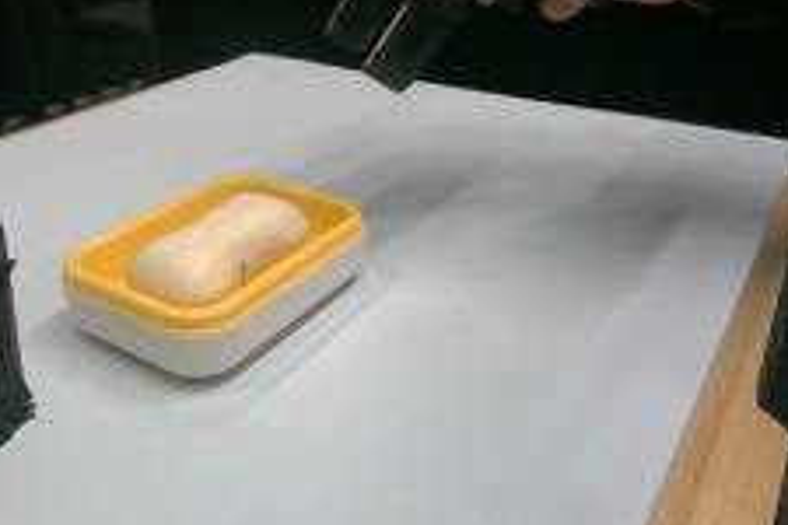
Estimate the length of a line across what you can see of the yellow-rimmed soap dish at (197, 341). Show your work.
Physical size ~ 13.5 cm
Edge pixels: (100, 335), (354, 208)
Size in pixels = sqrt((354 - 100)**2 + (335 - 208)**2) = 284 px
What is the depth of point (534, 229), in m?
0.43
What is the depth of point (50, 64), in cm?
248.4
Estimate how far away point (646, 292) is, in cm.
37.3
